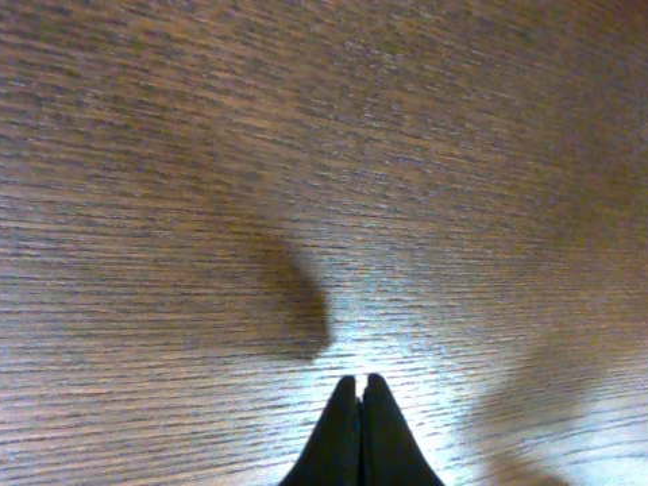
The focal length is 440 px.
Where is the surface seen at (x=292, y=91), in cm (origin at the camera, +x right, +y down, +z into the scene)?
(-0.6, -2.9, 8.4)

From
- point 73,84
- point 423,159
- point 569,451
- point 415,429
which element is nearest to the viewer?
point 73,84

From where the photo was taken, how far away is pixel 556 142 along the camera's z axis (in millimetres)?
106

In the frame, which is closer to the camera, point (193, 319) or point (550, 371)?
point (193, 319)

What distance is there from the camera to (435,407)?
0.123 m

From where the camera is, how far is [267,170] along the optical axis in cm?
8.8

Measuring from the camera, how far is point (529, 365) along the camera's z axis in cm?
13.0

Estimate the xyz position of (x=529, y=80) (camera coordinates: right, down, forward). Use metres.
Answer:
(0.048, -0.038, 0.098)

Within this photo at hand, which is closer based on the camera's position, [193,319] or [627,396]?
[193,319]

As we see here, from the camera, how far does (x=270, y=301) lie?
3.80 inches

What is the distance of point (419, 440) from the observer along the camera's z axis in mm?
125

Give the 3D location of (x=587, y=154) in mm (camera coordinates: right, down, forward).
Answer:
(70, -24, 111)

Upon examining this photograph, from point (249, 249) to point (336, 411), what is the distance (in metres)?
0.036

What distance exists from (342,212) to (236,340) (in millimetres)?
36

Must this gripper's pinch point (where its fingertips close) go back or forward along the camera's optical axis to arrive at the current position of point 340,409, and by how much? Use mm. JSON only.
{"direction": "back", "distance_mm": 19}

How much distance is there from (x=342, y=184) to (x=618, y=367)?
0.127m

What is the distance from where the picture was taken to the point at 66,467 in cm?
9.5

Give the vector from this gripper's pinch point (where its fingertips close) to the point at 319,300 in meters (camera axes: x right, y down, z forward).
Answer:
(-0.009, -0.021, 0.005)

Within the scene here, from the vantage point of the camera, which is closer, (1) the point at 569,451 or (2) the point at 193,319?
(2) the point at 193,319

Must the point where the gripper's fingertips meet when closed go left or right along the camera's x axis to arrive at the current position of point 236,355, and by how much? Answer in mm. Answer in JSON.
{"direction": "left", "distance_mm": 27}

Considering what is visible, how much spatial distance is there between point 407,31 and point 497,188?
4.3cm

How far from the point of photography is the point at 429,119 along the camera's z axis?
0.094 m

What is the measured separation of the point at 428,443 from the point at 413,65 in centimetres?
10.4

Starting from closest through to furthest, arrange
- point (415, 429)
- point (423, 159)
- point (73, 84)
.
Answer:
1. point (73, 84)
2. point (423, 159)
3. point (415, 429)

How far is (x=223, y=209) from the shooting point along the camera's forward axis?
0.087 meters

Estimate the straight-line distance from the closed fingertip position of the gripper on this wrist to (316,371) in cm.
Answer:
1.5

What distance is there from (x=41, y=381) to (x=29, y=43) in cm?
6.0
